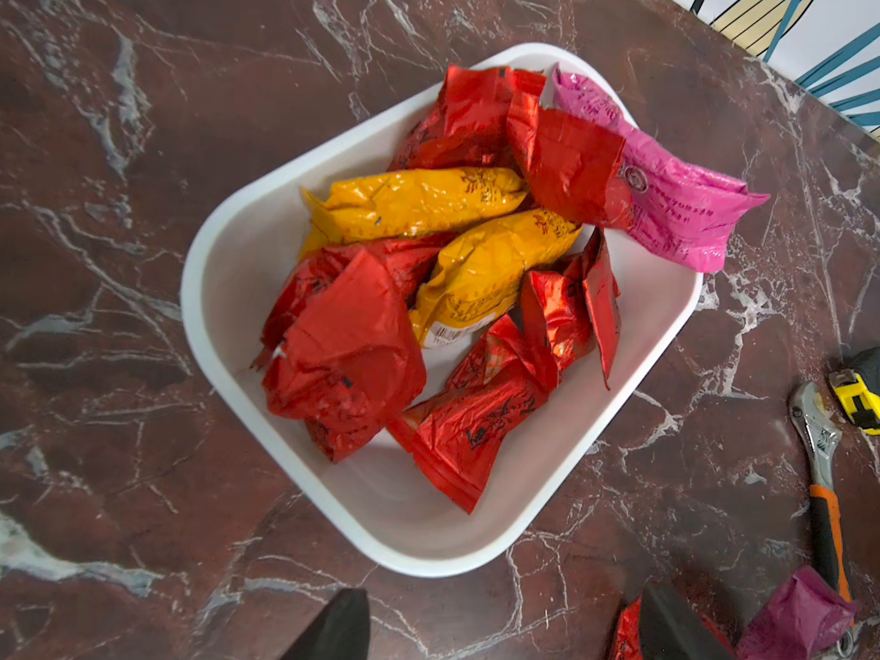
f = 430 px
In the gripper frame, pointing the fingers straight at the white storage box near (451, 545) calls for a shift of 2 centimeters to the left and 6 centimeters down.
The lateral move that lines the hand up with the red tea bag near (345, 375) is 6 centimeters to the left.
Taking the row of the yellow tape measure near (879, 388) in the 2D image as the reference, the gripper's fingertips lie below it.
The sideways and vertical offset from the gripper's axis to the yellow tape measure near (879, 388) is 33 centimeters to the right and 10 centimeters down.
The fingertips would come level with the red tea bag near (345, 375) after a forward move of 8 centimeters.
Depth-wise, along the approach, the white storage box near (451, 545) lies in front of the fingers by 6 centimeters.
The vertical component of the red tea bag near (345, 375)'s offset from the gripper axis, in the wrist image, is 1 centimeter up.
